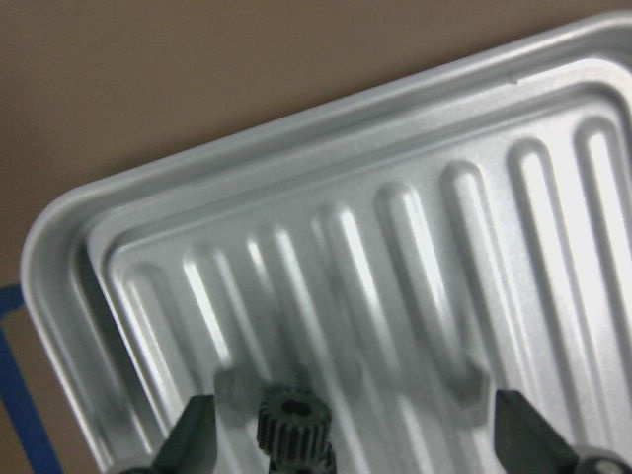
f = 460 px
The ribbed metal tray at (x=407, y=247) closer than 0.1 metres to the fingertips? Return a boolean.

true

